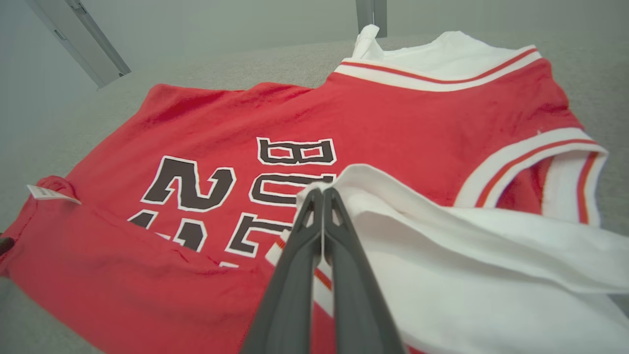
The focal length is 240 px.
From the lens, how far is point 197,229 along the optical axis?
15.9cm

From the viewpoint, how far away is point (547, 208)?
11.8cm

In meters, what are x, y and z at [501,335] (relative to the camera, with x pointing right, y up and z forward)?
(0.063, -0.054, 0.079)

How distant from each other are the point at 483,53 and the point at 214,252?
25.0 centimetres

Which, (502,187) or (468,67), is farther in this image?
(468,67)

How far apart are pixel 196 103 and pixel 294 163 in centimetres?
15.1

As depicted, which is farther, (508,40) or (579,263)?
(508,40)

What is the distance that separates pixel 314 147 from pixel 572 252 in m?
0.142

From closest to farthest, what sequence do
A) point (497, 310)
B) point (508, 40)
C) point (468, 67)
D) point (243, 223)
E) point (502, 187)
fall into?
point (497, 310) < point (502, 187) < point (243, 223) < point (468, 67) < point (508, 40)

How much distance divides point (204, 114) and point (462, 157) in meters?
0.218

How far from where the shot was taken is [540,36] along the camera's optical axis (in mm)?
244

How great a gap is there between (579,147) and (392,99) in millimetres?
109

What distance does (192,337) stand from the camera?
0.377ft

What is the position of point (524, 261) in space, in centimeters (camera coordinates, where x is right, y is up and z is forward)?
(8.1, -3.3, 9.1)

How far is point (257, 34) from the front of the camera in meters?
0.711

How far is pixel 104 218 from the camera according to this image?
0.590 feet

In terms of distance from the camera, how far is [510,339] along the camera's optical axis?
0.254 ft

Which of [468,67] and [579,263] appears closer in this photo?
[579,263]

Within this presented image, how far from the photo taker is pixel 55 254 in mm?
169

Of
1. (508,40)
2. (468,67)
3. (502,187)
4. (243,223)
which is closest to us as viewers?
(502,187)

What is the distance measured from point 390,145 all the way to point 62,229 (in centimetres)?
25.8

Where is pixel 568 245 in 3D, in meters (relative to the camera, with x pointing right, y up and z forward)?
(0.096, -0.026, 0.088)

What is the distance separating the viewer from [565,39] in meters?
0.230
